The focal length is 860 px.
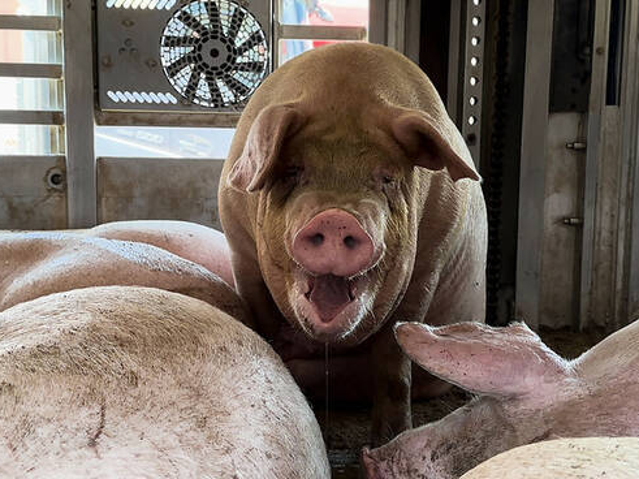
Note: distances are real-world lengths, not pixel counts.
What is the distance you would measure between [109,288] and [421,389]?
2037mm

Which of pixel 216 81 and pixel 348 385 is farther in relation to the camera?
pixel 216 81

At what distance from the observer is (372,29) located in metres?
5.27

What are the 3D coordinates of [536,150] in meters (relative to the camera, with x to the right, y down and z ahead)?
(1.32, -0.54, 5.21)

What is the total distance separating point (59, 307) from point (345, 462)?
134 cm

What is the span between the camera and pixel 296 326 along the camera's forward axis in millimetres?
2959

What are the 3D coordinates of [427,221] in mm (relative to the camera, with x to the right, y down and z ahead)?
(393, -64, 3124)

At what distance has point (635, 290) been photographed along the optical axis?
5.48m

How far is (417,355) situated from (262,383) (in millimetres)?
384

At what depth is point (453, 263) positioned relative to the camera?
3495 millimetres

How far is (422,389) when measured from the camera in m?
3.78

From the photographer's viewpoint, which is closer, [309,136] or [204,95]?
[309,136]

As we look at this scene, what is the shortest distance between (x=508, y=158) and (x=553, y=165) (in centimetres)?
40

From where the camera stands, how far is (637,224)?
17.8ft

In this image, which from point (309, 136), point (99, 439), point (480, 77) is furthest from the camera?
point (480, 77)

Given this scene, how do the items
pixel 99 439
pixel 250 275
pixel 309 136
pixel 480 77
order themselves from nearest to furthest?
pixel 99 439 < pixel 309 136 < pixel 250 275 < pixel 480 77

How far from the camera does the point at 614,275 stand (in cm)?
551

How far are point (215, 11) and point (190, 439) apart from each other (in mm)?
4186

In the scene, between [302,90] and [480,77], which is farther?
[480,77]

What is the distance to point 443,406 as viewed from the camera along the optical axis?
3751 millimetres

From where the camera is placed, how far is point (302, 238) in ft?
7.46

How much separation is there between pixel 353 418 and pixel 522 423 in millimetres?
1694

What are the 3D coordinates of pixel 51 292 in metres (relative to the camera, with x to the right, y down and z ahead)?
(-0.85, 0.17, 2.73)
